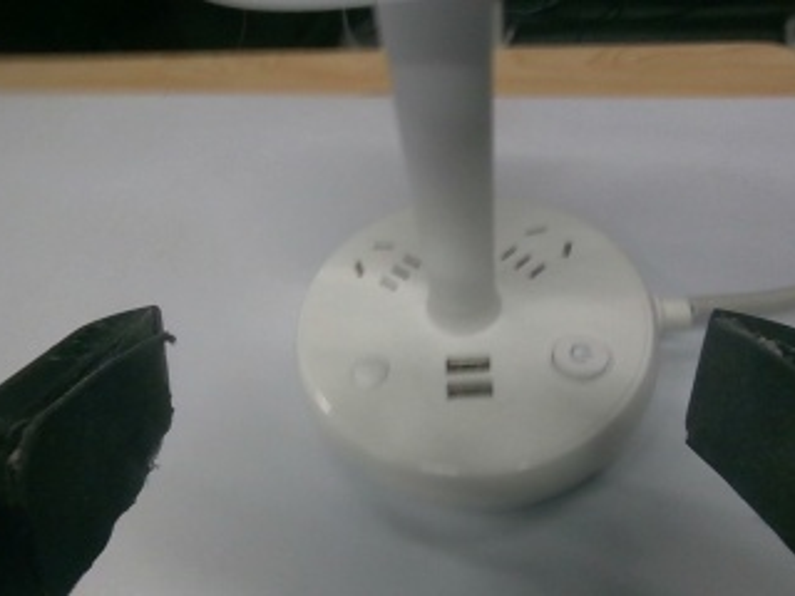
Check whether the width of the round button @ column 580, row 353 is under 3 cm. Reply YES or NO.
YES
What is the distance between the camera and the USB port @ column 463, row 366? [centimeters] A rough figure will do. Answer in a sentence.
I'd say 17 cm.
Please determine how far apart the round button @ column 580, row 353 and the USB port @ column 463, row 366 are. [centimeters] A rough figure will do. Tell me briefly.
3 cm or so.
